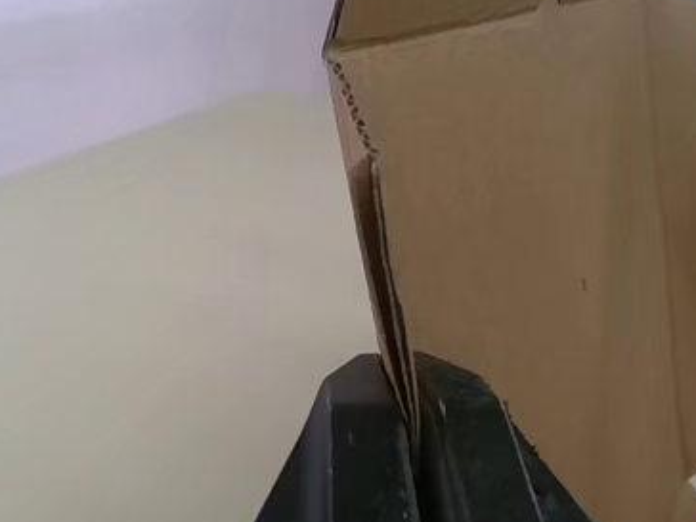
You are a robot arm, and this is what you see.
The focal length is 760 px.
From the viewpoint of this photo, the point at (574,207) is 14.9 cm away.
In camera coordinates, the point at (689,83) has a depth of 21.9 cm.
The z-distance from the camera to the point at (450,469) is 6.7 cm.
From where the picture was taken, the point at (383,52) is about 9.3 cm away.
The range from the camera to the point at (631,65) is 18.8 cm.
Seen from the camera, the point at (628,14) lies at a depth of 18.3 cm.
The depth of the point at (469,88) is 11.4 cm.
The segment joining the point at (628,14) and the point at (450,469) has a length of 15.0 cm.
